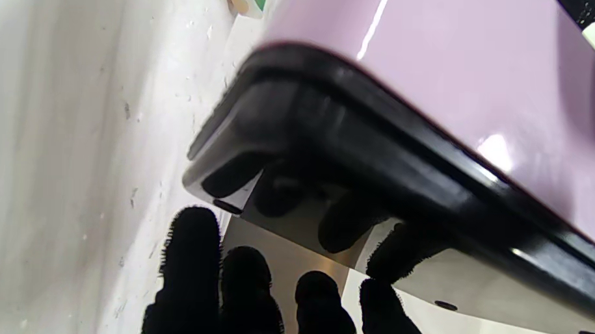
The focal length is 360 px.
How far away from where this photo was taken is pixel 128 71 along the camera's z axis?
0.708 feet

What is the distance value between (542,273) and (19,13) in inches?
7.50

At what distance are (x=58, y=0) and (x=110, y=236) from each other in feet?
0.46

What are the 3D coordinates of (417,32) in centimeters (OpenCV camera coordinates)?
(2.1, -2.4, 6.1)

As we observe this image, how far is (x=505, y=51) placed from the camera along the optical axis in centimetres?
7.2

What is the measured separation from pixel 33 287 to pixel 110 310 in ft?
0.29

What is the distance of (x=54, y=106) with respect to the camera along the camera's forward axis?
6.76 inches

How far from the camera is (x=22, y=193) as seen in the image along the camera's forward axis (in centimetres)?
16.5

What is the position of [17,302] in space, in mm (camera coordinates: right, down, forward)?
(-129, 63, 176)

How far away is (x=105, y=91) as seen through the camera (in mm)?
202

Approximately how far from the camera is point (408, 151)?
0.06 m

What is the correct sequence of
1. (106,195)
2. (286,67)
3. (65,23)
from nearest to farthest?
1. (286,67)
2. (65,23)
3. (106,195)

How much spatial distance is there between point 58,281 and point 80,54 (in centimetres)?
11.9

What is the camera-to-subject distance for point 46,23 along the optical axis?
0.514 ft

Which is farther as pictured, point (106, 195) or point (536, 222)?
point (106, 195)

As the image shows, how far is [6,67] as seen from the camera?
5.70 inches

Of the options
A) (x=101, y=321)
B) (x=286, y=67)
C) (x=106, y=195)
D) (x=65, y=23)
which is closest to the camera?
(x=286, y=67)

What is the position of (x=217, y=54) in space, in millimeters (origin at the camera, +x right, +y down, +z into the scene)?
(-71, -102, 338)

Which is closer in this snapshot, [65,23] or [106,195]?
[65,23]

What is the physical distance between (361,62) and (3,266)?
18.3cm

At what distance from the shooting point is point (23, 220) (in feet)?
0.55

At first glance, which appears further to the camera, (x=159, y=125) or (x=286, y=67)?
(x=159, y=125)

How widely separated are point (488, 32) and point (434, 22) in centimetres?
1.6
